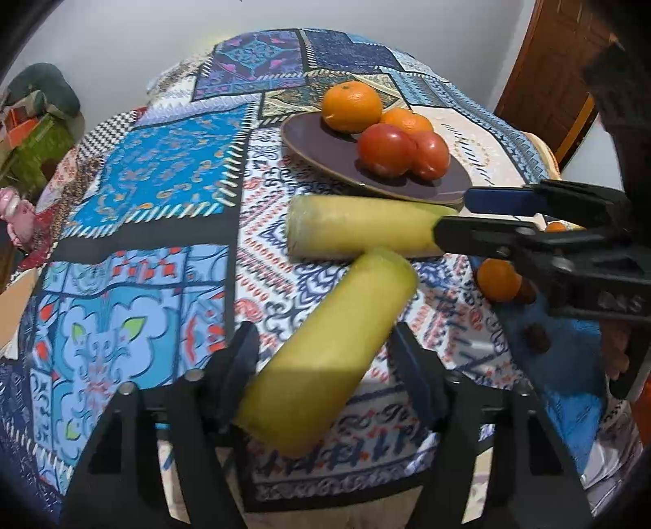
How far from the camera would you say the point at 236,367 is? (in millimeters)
83mm

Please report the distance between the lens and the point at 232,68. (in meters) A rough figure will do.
0.34m

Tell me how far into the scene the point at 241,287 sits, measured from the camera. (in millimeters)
138mm

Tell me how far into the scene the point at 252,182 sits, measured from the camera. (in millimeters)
191mm

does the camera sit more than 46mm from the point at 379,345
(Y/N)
Y

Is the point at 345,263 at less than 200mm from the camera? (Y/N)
Y

